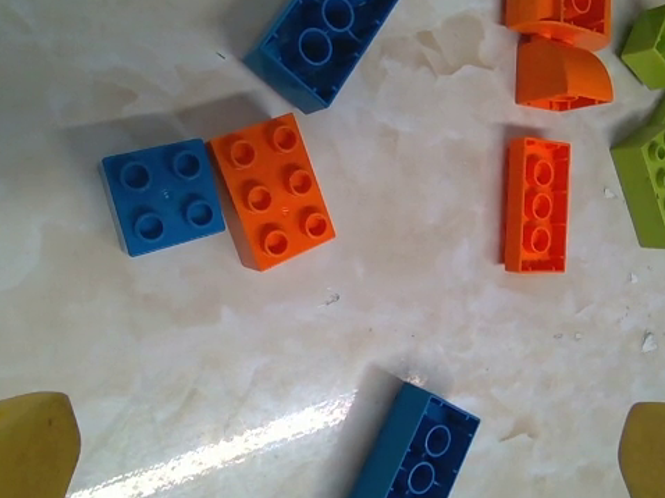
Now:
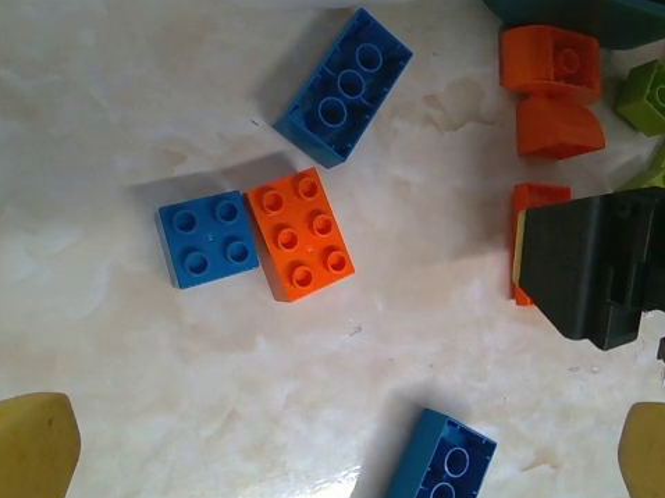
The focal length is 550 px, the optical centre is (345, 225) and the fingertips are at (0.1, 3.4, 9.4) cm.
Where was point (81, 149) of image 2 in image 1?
[2, 80]
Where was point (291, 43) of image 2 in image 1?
out of view
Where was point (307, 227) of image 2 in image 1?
[282, 184]
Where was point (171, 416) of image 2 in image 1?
[122, 398]
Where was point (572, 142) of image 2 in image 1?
[577, 93]
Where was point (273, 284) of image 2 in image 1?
[241, 249]
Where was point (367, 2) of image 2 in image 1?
out of view
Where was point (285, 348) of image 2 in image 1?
[254, 320]
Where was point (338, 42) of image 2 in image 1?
out of view
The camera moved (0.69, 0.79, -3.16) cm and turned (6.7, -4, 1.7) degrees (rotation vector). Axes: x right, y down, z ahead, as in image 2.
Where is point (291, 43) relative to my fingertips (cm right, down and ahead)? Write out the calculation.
Match in image 1: out of view, so can't triangulate
Depth by eye ≈ 24.9 cm
Right of the camera = (x − centre x) × depth ÷ focal length = (291 − 345) × 24.9 ÷ 550 = -2.4 cm
Down from the camera = (y − centre y) × depth ÷ focal length = (43 − 225) × 24.9 ÷ 550 = -8.2 cm
Offset = (right, down, depth) − fingertips = (-2.4, -8.2, 24.9) − (0.1, 3.4, 9.4) = (-2.5, -11.6, 15.5) cm
Is that point where the fingertips would close? no
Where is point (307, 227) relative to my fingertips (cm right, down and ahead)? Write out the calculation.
Match in image 1: (282, 184)
Lens distortion: small
Without the rotation = (282, 184) rotated by (-6.7, 4, -1.7) degrees = (321, 250)
Shift in y = 250 − 227 = 23 px
Pixels from centre = 250 − 225 = 25 px
Depth = (focal length × move down − pixels from centre × move ahead) ÷ shift = (550 × 0.79 − 25 × (-3.16)) ÷ 23 = (434.5 − (-79)) ÷ 23 = 513.5 ÷ 23 = 22.3 cm
Right of the camera = (x − centre x) × depth ÷ focal length = (307 − 345) × 22.3 ÷ 550 = -1.5 cm
Down from the camera = (y − centre y) × depth ÷ focal length = (227 − 225) × 22.3 ÷ 550 = 0.1 cm
Offset = (right, down, depth) − fingertips = (-1.5, 0.1, 22.3) − (0.1, 3.4, 9.4) = (-1.6, -3.3, 12.9) cm
Is that point where the fingertips would close? no
